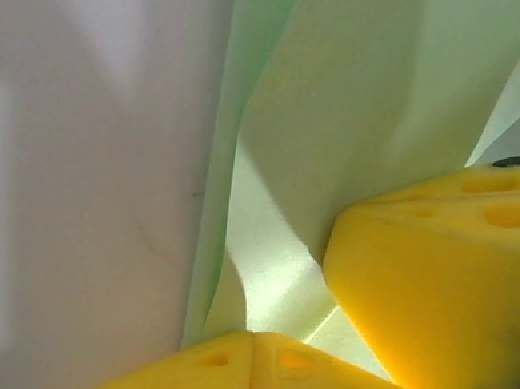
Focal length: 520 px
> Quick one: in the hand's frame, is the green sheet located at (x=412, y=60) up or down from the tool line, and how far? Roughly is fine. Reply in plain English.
In the end effector's frame, the vertical correction needed to align with the green sheet located at (x=412, y=60) is 0.05 metres up.
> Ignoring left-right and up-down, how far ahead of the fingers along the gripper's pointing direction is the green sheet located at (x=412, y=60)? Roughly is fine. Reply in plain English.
The axial distance from the jaws to the green sheet located at (x=412, y=60) is 0.02 metres.
